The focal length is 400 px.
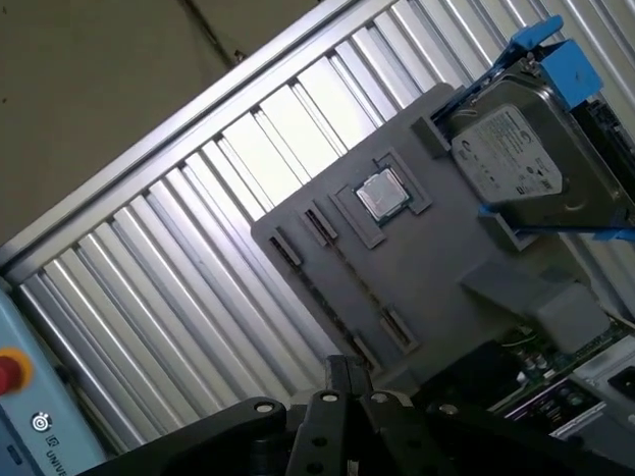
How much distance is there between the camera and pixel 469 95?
0.25 m

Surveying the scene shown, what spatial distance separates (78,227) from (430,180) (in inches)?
11.92

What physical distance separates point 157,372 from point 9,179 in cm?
90.3

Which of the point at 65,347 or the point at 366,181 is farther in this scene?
the point at 65,347

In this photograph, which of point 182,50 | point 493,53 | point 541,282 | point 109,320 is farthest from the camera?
point 182,50

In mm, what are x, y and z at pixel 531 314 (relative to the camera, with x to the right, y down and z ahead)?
(113, 40, 211)

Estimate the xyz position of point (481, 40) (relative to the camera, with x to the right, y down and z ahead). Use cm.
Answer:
(13.5, -16.2, 33.0)

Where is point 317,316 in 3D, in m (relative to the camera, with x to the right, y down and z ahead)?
(0.000, 0.066, 0.341)

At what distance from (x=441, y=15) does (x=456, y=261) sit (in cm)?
20.2

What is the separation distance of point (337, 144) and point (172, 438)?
28.1cm

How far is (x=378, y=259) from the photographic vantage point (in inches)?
13.20

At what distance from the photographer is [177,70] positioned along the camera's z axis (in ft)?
3.04

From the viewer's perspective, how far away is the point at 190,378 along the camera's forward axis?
354 millimetres

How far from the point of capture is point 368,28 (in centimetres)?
33.4

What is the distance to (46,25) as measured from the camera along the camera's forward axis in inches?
37.46

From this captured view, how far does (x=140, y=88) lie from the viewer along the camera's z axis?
0.94m

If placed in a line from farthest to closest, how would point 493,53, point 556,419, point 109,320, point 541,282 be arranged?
point 109,320
point 493,53
point 556,419
point 541,282

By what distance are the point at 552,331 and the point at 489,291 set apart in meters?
0.08

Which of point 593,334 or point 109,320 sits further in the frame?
point 109,320

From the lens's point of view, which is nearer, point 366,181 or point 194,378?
point 366,181

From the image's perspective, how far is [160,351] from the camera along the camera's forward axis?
0.35 m

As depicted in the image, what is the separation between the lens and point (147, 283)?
1.145 ft

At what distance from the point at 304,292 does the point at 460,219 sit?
142 mm
